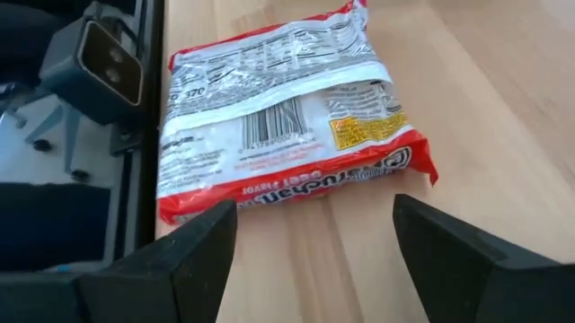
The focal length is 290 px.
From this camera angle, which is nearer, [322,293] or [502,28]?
[322,293]

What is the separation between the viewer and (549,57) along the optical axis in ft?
0.438

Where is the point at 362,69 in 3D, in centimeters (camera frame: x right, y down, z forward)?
(3.4, -4.2, 13.2)

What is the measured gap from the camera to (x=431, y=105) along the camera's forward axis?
137 millimetres

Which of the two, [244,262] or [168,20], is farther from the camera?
[168,20]

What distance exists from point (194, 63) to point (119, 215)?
9.6 cm

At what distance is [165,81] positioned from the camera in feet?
0.705

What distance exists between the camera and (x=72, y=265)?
160 mm

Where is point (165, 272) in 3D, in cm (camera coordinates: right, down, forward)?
(-2.4, 2.1, 5.6)

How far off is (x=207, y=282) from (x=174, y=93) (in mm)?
116

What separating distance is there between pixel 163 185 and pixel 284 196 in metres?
0.054

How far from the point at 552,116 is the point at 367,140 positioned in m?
0.077

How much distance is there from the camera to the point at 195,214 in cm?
12.4

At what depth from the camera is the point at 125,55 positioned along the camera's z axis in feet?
0.622

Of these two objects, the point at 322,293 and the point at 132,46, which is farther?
the point at 132,46

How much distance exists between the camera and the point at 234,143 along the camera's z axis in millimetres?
130

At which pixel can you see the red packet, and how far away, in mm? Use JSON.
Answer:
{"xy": [283, 121], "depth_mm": 129}

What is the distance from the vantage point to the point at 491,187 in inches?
4.39
